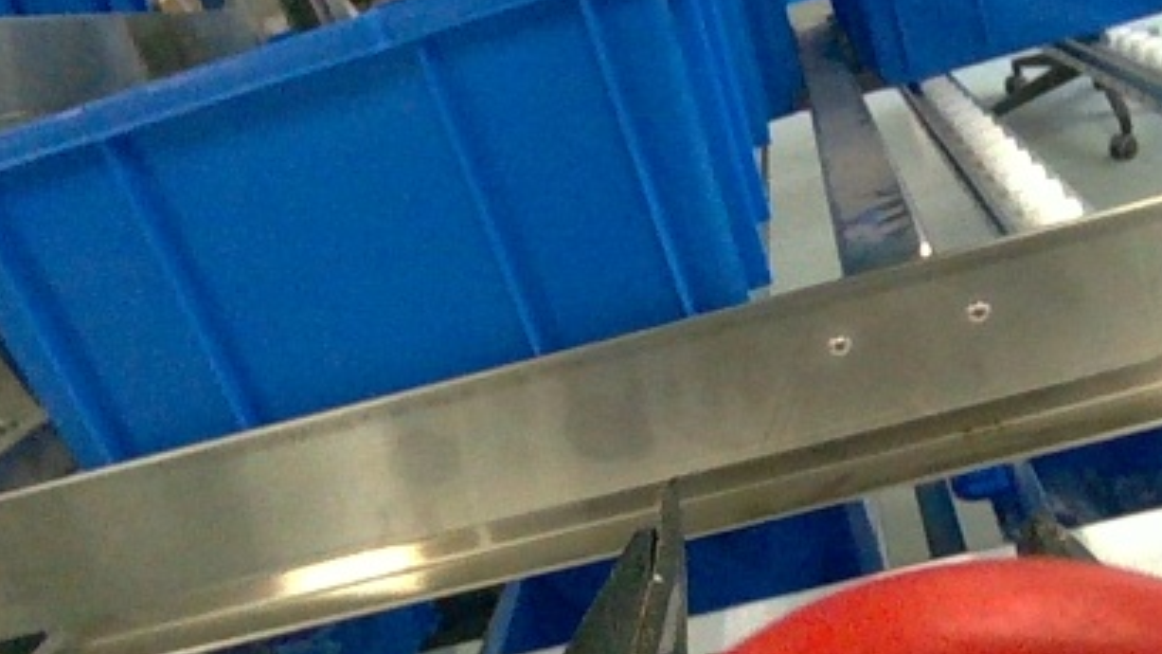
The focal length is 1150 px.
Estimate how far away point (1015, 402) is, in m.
0.48
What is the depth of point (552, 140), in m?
0.43
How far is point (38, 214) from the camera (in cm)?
45.0
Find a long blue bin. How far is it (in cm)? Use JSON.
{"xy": [473, 177], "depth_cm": 43.5}
